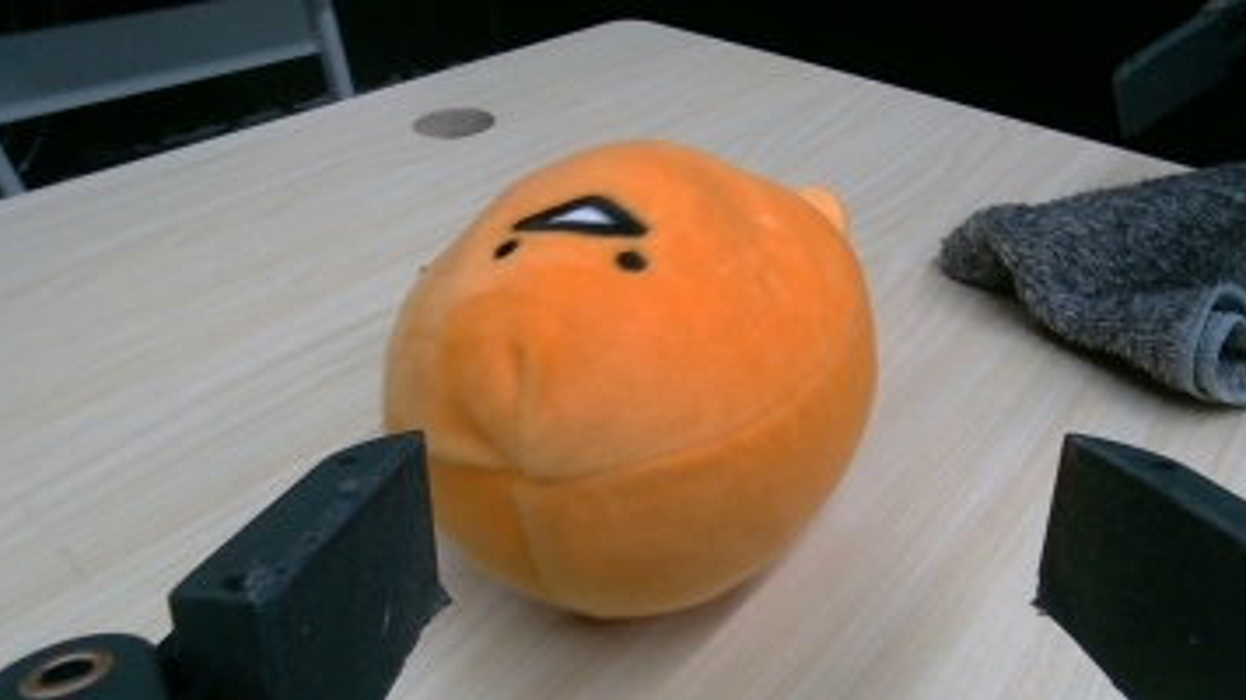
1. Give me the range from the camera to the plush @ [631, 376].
Roughly 14.3 centimetres from the viewpoint.
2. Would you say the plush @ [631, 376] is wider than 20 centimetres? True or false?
false
